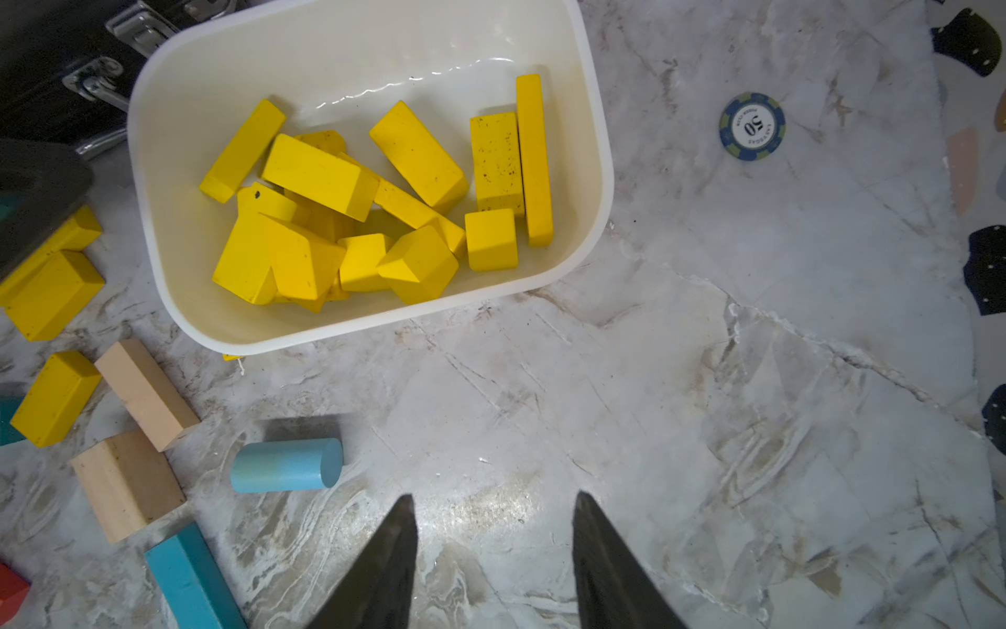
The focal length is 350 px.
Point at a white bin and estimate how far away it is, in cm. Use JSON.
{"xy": [337, 57], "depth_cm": 21.4}
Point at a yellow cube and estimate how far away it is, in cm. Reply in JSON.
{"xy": [410, 147], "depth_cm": 21.2}
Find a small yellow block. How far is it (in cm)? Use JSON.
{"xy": [236, 162], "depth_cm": 21.2}
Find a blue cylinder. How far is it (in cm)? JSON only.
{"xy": [274, 466], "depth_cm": 22.4}
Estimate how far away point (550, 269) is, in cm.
17.9
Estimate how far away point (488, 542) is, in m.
0.244
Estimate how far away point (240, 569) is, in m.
0.256
